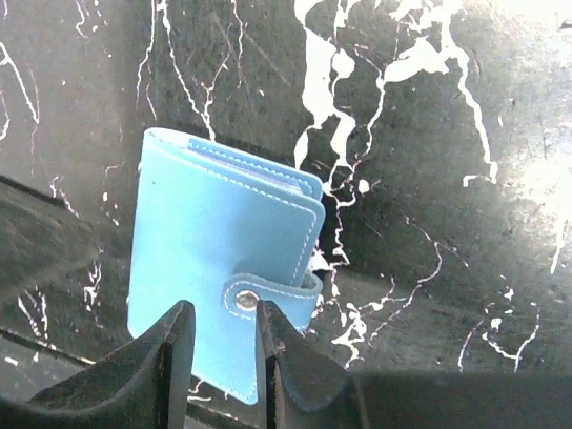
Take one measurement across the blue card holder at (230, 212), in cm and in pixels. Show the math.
Physical size ~ 10.7 cm
Opposite edges: (215, 386), (238, 150)
Size in pixels = sqrt((238 - 215)**2 + (386 - 150)**2) = 237 px
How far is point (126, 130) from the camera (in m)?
0.197
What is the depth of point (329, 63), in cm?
15.5
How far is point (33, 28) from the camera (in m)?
0.192
